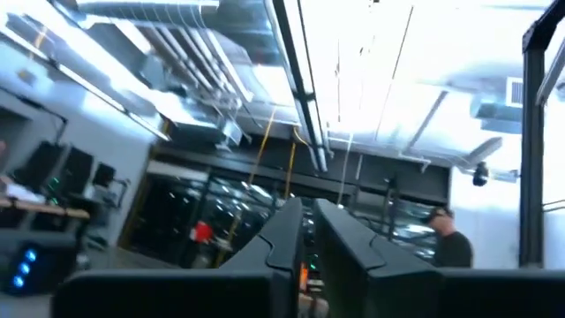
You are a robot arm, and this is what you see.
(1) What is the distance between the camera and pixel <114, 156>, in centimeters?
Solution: 490.8 centimeters
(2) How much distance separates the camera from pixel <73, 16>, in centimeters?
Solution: 280.4 centimeters
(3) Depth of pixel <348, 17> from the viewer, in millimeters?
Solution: 2366 millimeters
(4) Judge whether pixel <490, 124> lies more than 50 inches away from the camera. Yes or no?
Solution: yes
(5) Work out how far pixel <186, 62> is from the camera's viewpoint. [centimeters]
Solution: 378.4 centimeters
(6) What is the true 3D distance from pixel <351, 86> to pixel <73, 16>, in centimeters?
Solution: 297.2 centimeters
